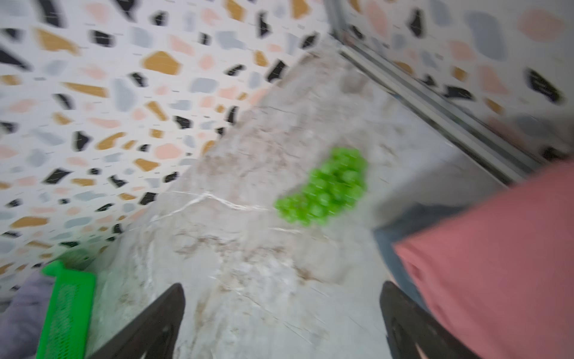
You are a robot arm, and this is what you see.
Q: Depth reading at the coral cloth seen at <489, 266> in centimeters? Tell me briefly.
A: 16.0 cm, roughly.
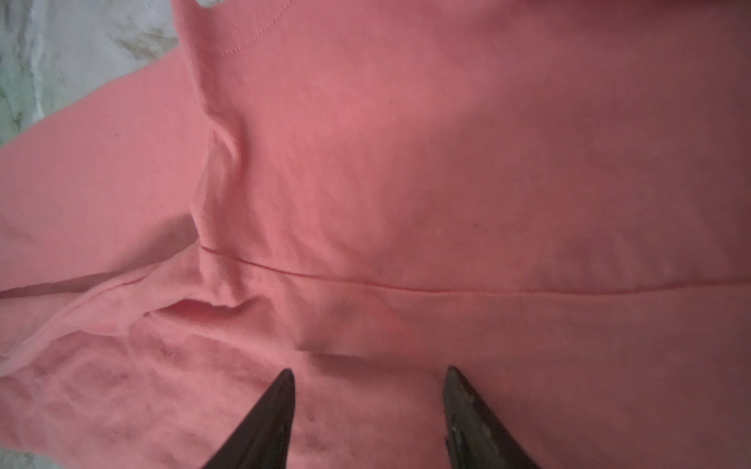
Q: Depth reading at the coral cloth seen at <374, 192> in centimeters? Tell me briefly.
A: 10.2 cm, roughly.
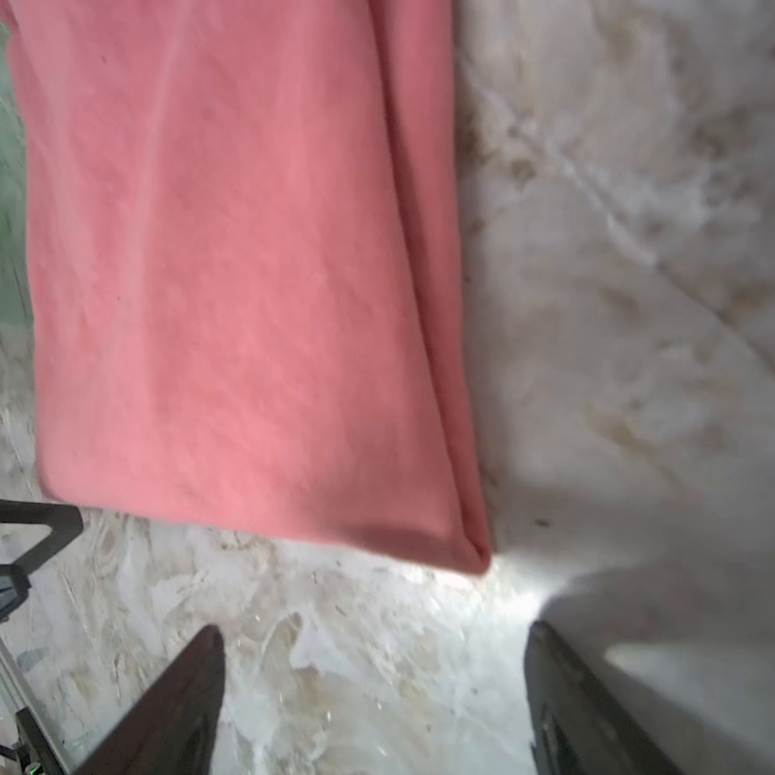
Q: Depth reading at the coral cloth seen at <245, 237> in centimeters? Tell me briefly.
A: 10.9 cm, roughly.
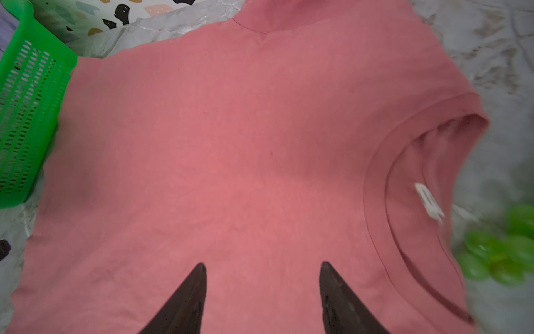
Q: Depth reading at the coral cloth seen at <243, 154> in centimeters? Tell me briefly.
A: 23.8 cm, roughly.
